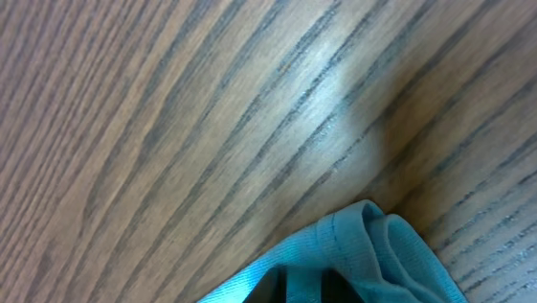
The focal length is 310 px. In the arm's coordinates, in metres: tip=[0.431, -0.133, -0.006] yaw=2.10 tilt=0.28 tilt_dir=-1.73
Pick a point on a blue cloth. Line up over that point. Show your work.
Blue cloth: at (365, 243)
Going straight down, the gripper lands at: (303, 284)
Error right in the image ≈ 0.019 m
Error up in the image ≈ 0.016 m
Image right, in the arm's axes = (cos(yaw), sin(yaw)) = (cos(2.10), sin(2.10)) = (-0.505, 0.863)
Image up, in the arm's axes = (-sin(yaw), cos(yaw)) = (-0.863, -0.505)
Move = error right * image right + error up * image up = 0.019 * (-0.505, 0.863) + 0.016 * (-0.863, -0.505) = (-0.023, 0.008) m
New position = tip + move = (0.431, -0.133) + (-0.023, 0.008) = (0.408, -0.125) m
Length of the move = sqrt((-0.023)^2 + 0.008^2) = 0.024 m
Lined up already (within 0.02 m)? 0.024 >= 0.02, so no
